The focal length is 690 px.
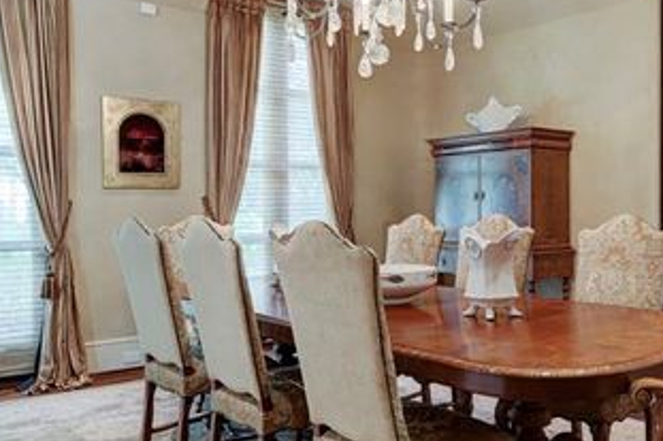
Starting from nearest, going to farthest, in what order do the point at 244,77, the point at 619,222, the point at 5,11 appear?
the point at 619,222 → the point at 5,11 → the point at 244,77

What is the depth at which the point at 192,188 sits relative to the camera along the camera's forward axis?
5.56m

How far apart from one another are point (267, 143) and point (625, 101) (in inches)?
115

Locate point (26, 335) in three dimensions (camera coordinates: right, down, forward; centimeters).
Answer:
(-204, 79, 501)

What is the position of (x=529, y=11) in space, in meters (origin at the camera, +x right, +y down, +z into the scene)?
(1.66, -1.74, 5.57)

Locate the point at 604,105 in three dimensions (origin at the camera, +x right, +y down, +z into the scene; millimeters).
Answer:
(2127, -895, 5122)

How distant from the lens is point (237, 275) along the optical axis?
243 cm

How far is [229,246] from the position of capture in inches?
95.6

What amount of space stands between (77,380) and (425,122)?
12.6 ft

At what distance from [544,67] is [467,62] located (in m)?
0.93

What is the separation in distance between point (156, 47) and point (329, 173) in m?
1.74

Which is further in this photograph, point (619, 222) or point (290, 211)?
point (290, 211)

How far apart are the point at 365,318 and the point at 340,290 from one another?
115 millimetres

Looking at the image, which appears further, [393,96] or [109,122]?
[393,96]

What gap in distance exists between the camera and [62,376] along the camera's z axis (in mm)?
4824

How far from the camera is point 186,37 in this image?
553 cm

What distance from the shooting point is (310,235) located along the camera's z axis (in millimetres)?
1958

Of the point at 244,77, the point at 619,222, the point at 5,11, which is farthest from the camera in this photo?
the point at 244,77

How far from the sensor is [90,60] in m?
5.17

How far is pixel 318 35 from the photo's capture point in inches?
235

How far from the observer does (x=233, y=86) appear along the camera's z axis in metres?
5.65

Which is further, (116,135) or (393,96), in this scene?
(393,96)

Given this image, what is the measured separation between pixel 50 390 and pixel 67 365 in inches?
7.9
